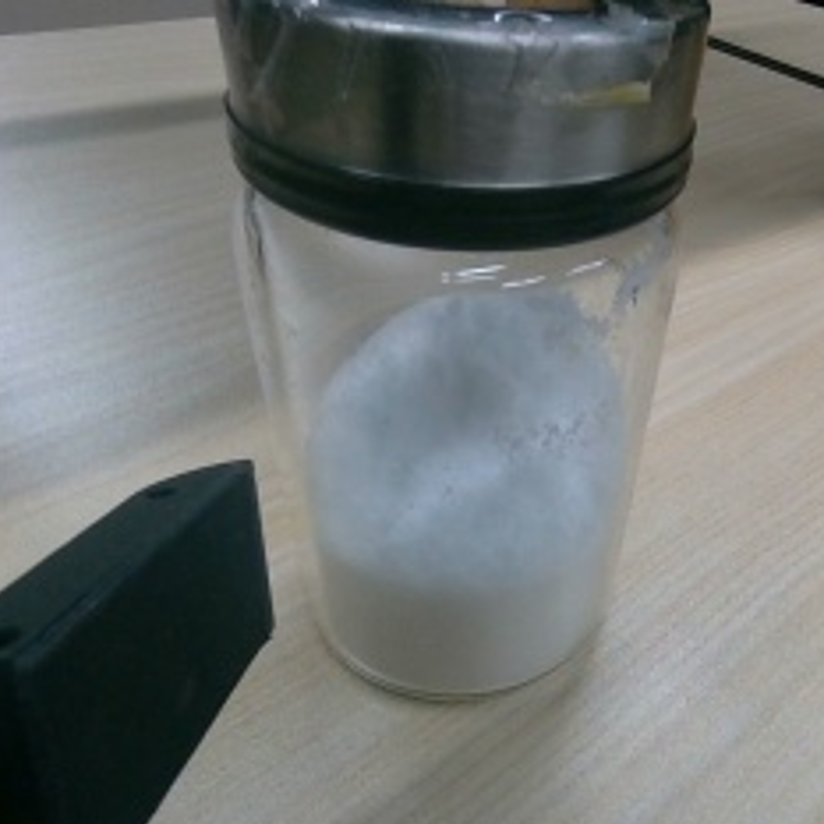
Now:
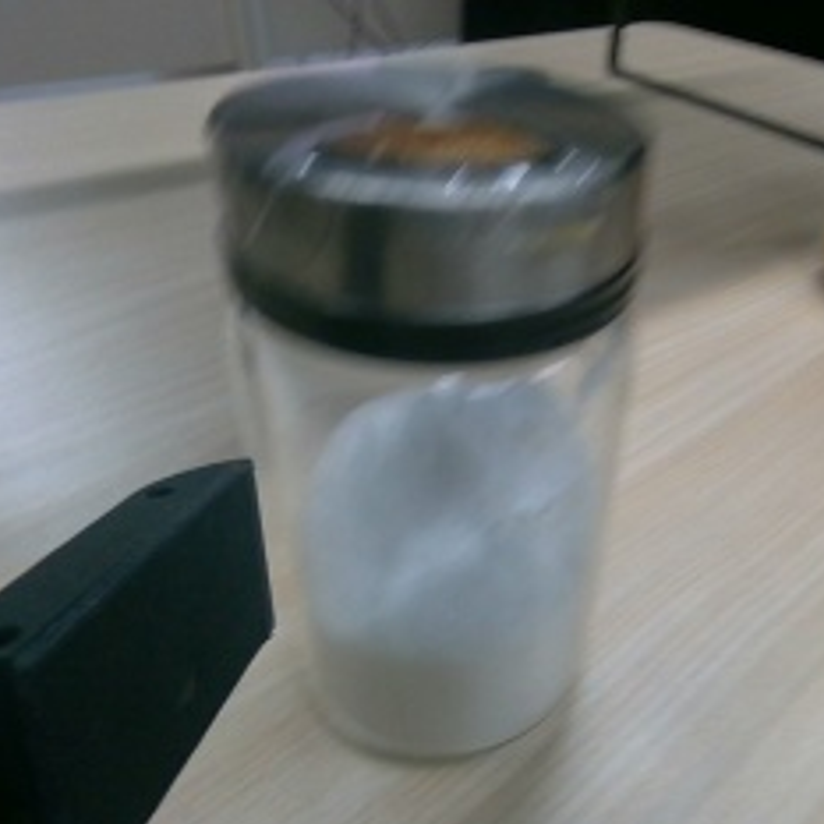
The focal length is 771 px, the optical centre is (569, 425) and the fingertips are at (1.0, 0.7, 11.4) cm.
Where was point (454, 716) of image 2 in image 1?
[469, 653]
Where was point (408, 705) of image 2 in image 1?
[421, 640]
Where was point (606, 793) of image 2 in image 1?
[629, 740]
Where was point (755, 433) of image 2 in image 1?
[789, 384]
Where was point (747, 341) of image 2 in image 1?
[784, 291]
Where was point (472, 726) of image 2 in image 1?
[488, 665]
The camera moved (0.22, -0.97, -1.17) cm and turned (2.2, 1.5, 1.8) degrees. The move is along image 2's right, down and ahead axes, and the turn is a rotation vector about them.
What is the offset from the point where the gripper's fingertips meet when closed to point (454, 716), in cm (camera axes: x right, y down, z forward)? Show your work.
Match in image 1: (469, 653)
Lens distortion: small
Without the rotation = (469, 653) rotated by (-2.2, -1.5, -1.8) degrees = (455, 690)
Shift in y = 690 - 716 = -26 px
Pixels from centre = 690 - 425 = 265 px
Depth = (focal length * move down - pixels from centre * move ahead) / shift = (771 * (-0.97) - 265 * (-1.17)) / (-26) = (-747.87 - (-310.05)) / (-26) = -437.82 / (-26) = 16.8 cm
Right of the camera = (x - centre x) * depth / focal length = (454 - 569) * 16.8 / 771 = -2.5 cm
Down from the camera = (y - centre y) * depth / focal length = (716 - 425) * 16.8 / 771 = 6.3 cm
From the fingertips = (right, down, depth) - fingertips = (-2.5, 6.3, 16.8) - (1.0, 0.7, 11.4) = (-3.5, 5.6, 5.4) cm
Is that point where the fingertips would close? no
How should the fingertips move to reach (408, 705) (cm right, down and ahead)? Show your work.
Match in image 1: (421, 640)
Lens distortion: small
Without the rotation = (421, 640) rotated by (-2.2, -1.5, -1.8) degrees = (406, 678)
Shift in y = 678 - 705 = -27 px
Pixels from centre = 678 - 425 = 253 px
Depth = (focal length * move down - pixels from centre * move ahead) / shift = (771 * (-0.97) - 253 * (-1.17)) / (-27) = (-747.87 - (-296.01)) / (-27) = -451.86 / (-27) = 16.7 cm
Right of the camera = (x - centre x) * depth / focal length = (408 - 569) * 16.7 / 771 = -3.5 cm
Down from the camera = (y - centre y) * depth / focal length = (705 - 425) * 16.7 / 771 = 6.1 cm
From the fingertips = (right, down, depth) - fingertips = (-3.5, 6.1, 16.7) - (1.0, 0.7, 11.4) = (-4.5, 5.4, 5.3) cm
Is that point where the fingertips would close? no
